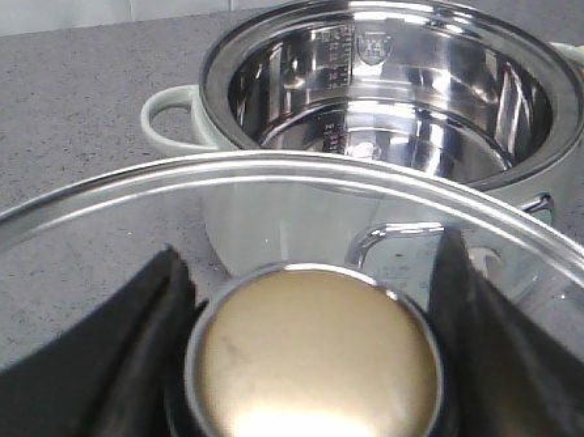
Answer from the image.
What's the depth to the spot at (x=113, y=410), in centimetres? 8.3 cm
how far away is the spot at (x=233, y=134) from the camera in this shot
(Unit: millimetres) 342 mm
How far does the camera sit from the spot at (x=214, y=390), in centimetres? 9.3 cm
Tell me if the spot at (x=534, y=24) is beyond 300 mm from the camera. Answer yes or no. yes
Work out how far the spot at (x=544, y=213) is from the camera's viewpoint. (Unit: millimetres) 334 mm
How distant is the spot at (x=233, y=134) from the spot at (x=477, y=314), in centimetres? 25.7 cm
